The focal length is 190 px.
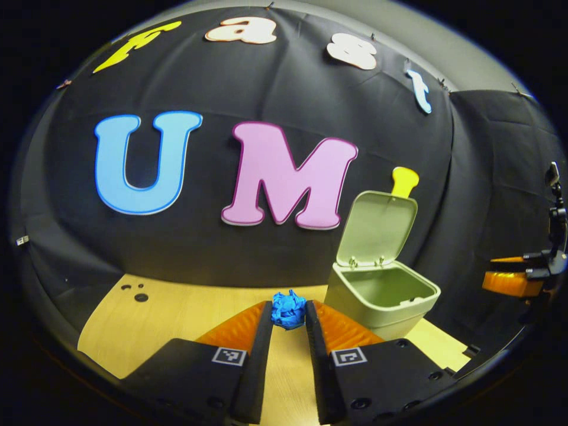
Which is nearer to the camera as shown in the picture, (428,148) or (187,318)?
(187,318)

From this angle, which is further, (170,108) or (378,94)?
(378,94)

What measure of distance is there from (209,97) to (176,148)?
0.517 feet

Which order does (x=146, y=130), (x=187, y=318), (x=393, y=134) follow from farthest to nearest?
(x=393, y=134)
(x=187, y=318)
(x=146, y=130)

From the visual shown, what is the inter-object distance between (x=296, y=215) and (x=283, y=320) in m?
0.411

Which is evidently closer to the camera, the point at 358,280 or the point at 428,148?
the point at 358,280

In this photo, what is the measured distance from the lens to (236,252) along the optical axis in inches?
20.26

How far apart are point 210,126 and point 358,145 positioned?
0.405m

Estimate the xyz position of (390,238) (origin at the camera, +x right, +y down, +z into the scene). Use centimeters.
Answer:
(25.5, 6.7, 39.9)

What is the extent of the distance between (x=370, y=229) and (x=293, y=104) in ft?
1.281

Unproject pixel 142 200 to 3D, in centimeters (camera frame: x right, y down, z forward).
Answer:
(-34.7, -3.6, 36.6)

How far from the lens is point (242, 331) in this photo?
0.086 metres

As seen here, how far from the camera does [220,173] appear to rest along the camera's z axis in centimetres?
41.7

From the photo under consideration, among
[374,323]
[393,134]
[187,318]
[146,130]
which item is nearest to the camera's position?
[374,323]

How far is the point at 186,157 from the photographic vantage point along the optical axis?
14.79 inches

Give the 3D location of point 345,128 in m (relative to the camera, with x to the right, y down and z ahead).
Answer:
(0.174, -0.273, 0.467)

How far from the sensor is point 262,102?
1.253 ft

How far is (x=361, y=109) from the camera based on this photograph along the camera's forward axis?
0.460 metres

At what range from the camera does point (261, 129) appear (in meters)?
0.404

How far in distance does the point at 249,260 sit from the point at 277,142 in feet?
1.232

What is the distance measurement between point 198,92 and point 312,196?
1.411ft

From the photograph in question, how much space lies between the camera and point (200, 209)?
0.435m

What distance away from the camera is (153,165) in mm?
351
